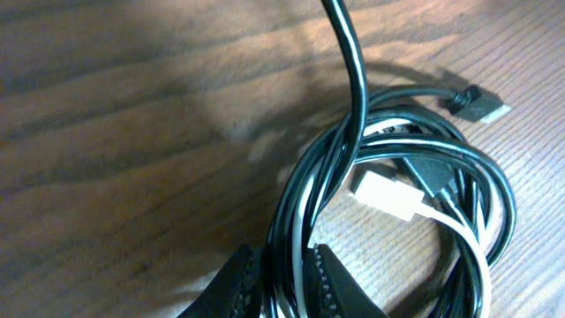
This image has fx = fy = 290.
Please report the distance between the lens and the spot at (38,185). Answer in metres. about 0.08 m
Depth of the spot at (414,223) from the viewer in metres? about 0.13 m
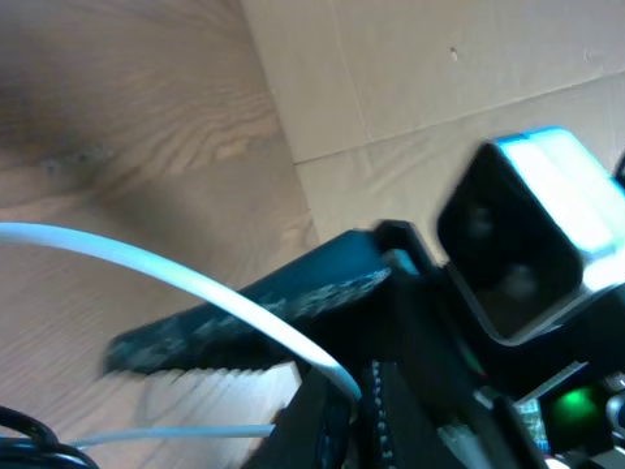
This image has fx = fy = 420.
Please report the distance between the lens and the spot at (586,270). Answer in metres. about 0.08 m
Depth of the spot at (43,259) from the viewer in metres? about 0.38 m
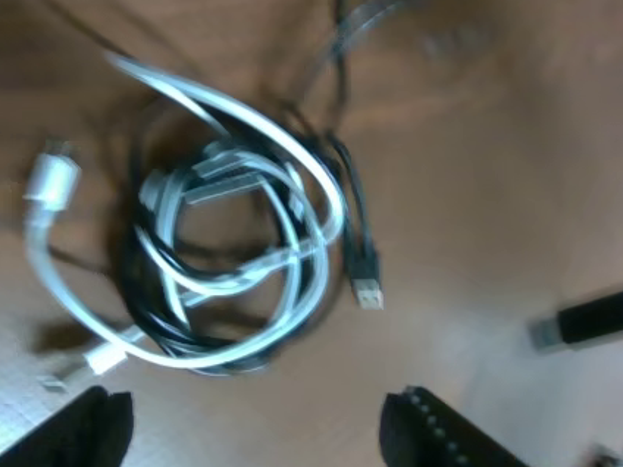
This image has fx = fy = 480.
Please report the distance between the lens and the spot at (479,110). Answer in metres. about 0.35 m
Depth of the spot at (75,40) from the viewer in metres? about 0.17 m
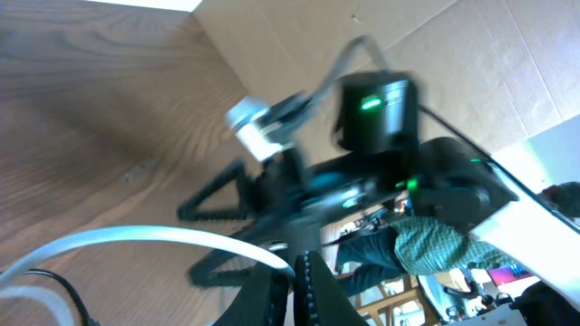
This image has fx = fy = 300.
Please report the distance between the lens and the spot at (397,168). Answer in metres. about 0.27 m
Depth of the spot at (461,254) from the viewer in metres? about 1.54 m
